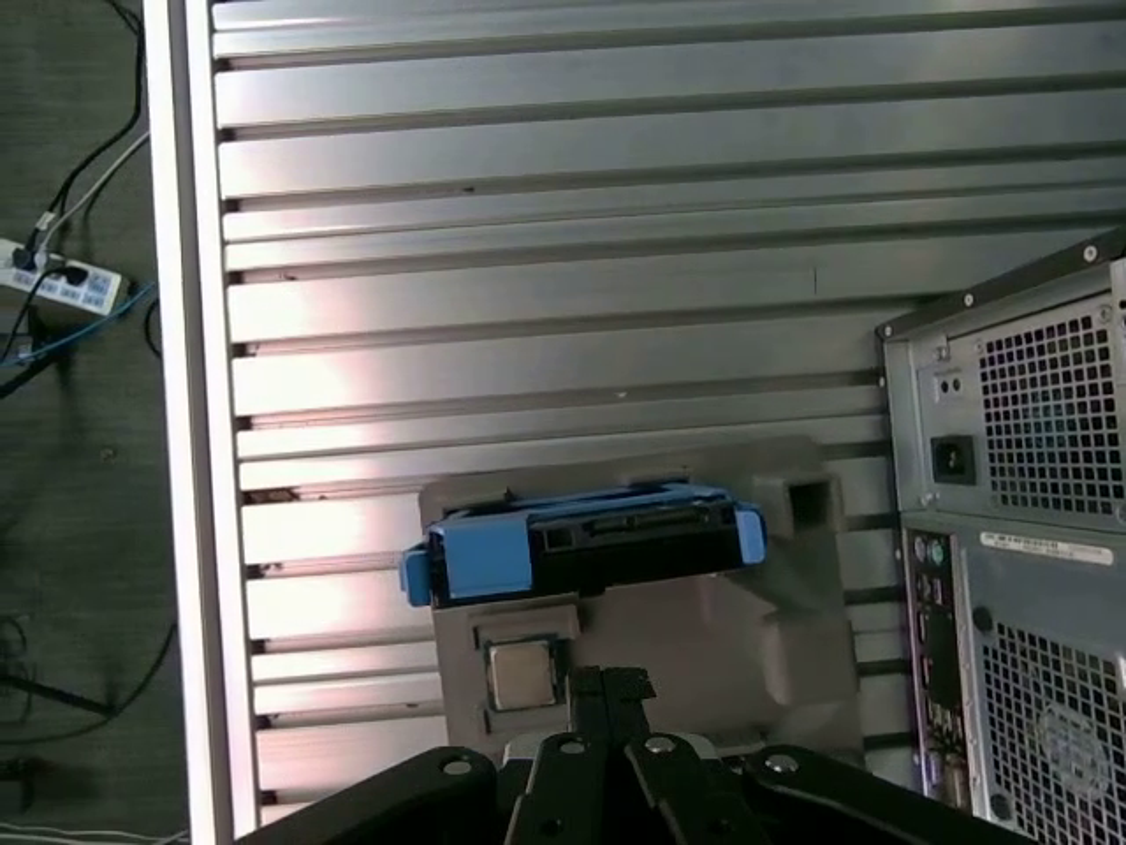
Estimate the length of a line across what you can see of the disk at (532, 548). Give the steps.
Physical size ≈ 11.0 cm
Endpoints: (402, 564), (764, 521)
Size in the image = sqrt((764 - 402)^2 + (564 - 521)^2) = 365 px
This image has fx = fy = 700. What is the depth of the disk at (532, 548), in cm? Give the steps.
Distance from the camera = focal length * physical size / size in the image = 700 * 11.0 / 365 = 21.1 cm
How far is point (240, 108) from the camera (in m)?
0.385
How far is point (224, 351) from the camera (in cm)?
37.7
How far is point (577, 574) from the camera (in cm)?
22.2
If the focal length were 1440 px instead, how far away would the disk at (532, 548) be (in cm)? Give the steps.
Distance from the camera = focal length * physical size / size in the image = 1440 * 11.0 / 365 = 43.4 cm
